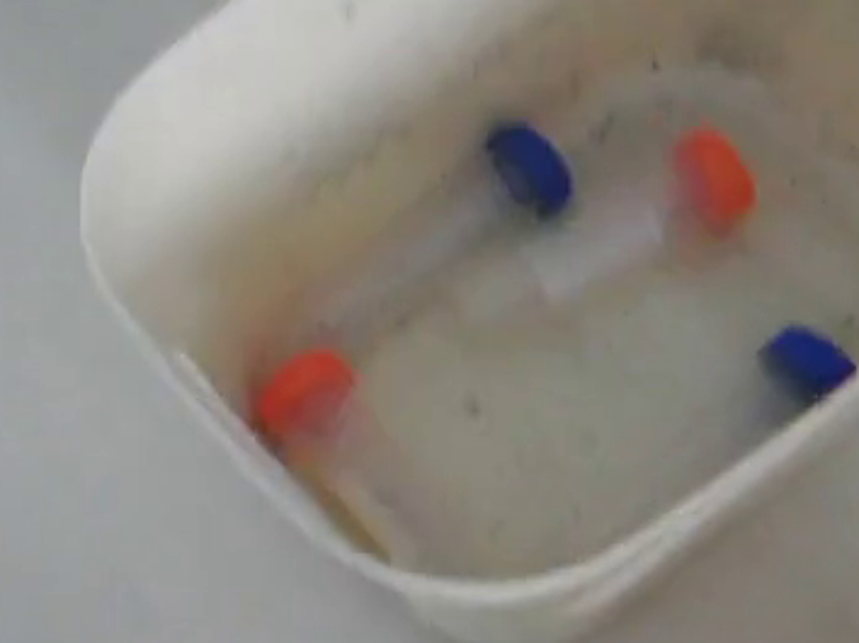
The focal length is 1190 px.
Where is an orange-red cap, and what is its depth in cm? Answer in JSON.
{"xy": [717, 175], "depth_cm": 43.0}
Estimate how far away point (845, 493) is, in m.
0.390
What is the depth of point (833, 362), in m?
0.381
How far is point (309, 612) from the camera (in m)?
0.400
